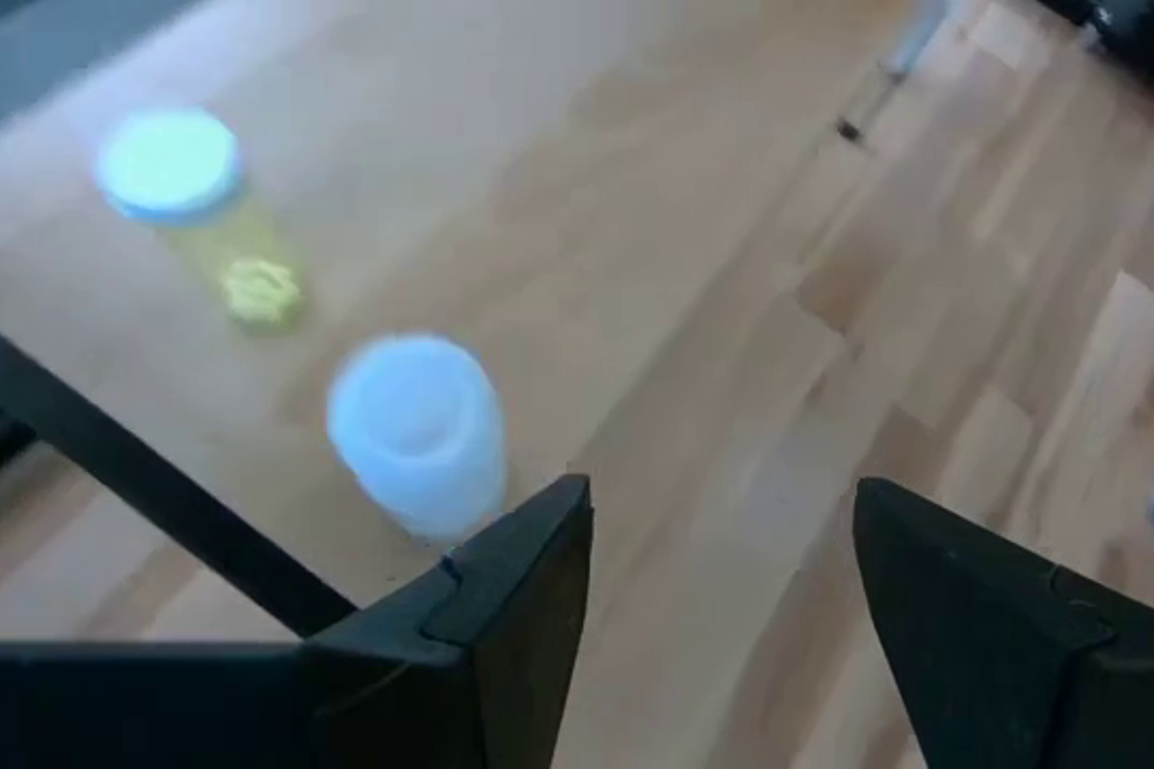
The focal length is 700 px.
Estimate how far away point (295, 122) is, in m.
0.222
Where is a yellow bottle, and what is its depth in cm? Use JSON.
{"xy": [172, 180], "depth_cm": 14.0}
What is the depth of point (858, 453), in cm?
37.9
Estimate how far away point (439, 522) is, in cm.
16.1
